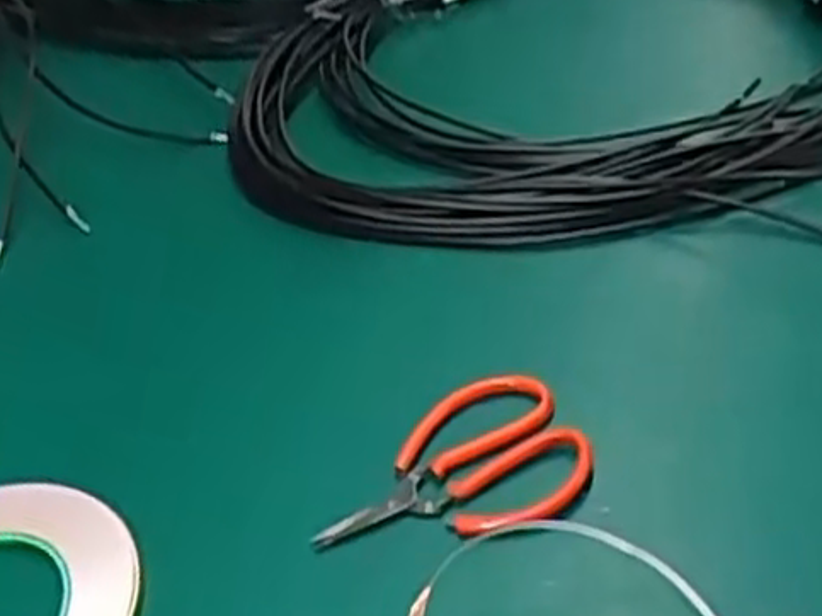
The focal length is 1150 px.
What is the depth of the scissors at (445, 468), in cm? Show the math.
Edge pixels: (310, 539), (593, 473)
Real size across the line of sight ≈ 12.0 cm
Size in the image = √((593 - 310)² + (539 - 473)²) = 291 px
Depth = focal length · real size / size in the image = 1150 · 12.0 / 291 = 47.4 cm
